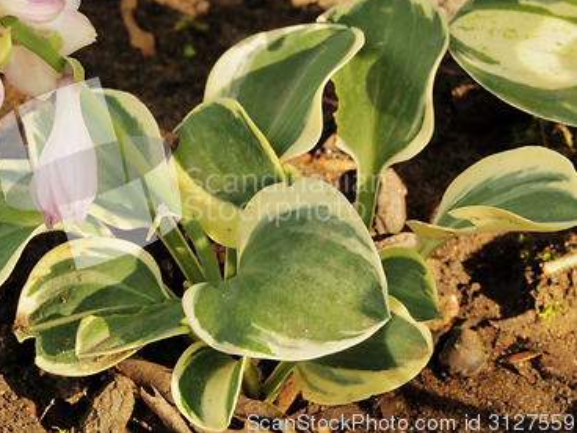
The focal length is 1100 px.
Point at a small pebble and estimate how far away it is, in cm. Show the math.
Location: (463, 353)
Edges: (455, 375), (471, 330)
Apparent size = √((471 - 455)² + (375 - 330)²) = 48 px
Actual size ≈ 1.6 cm
Depth = focal length · actual size / apparent size = 1100 · 1.6 / 48 = 36.7 cm
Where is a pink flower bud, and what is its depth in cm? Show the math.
Location: (66, 165)
Edges: (61, 221), (72, 85)
Apparent size = √((72 - 61)² + (221 - 85)²) = 136 px
Actual size ≈ 3.7 cm
Depth = focal length · actual size / apparent size = 1100 · 3.7 / 136 = 29.9 cm
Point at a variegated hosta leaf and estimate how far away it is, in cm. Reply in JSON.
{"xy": [388, 83], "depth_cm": 37.7}
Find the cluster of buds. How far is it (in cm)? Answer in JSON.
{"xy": [19, 65], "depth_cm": 30.5}
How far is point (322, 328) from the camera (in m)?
0.303
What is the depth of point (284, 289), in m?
0.311
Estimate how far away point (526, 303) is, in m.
0.394
